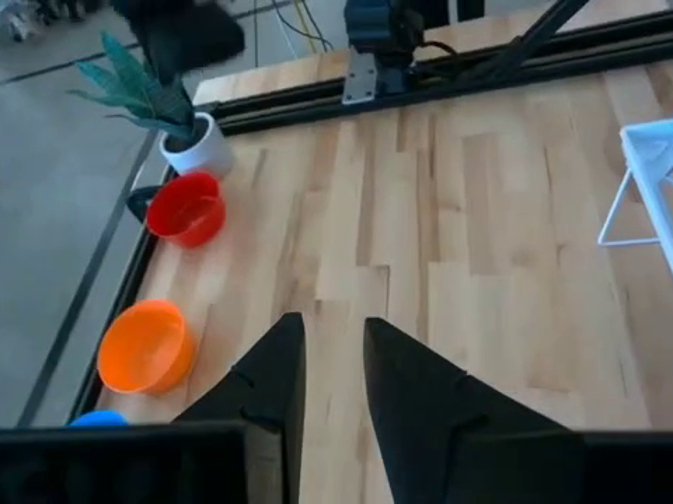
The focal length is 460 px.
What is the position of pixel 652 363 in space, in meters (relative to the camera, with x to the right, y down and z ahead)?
(0.275, 0.098, 0.417)

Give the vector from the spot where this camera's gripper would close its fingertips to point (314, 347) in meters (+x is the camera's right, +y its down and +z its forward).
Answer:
(-0.026, 0.088, 0.401)

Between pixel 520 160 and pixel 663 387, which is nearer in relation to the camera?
pixel 663 387

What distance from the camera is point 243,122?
2.501ft

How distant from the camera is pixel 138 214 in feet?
2.384

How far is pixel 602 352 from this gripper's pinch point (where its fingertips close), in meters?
0.409

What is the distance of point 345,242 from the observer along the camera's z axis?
0.582 meters

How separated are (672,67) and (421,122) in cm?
30.2

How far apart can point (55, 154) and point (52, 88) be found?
2.970 feet

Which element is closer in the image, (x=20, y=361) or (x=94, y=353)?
(x=94, y=353)

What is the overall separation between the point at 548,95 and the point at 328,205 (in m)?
0.323

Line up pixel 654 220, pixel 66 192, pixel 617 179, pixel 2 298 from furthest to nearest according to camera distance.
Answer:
pixel 66 192, pixel 2 298, pixel 617 179, pixel 654 220

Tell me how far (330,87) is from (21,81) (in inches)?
153.40

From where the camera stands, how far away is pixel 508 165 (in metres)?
0.578

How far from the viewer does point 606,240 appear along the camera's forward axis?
0.491 metres

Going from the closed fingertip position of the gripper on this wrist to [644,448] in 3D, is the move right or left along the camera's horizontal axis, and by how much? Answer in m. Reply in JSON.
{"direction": "right", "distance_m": 0.024}

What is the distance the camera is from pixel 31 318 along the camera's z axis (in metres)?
1.946

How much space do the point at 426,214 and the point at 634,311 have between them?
23.2 centimetres

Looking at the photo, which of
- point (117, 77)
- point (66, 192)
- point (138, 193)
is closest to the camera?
point (117, 77)

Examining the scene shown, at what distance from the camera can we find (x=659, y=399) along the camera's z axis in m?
0.400

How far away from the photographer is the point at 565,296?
470 mm

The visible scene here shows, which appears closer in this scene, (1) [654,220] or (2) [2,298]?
(1) [654,220]

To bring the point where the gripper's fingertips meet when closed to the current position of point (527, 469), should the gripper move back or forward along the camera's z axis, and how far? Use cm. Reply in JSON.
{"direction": "back", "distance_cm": 6.4}

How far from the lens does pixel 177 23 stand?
0.303m

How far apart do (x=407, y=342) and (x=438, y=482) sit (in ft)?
0.099

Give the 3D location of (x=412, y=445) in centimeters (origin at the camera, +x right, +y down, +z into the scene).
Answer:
(1.2, 3.2, 7.5)

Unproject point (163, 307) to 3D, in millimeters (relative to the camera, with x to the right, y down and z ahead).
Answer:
(-218, 70, 553)
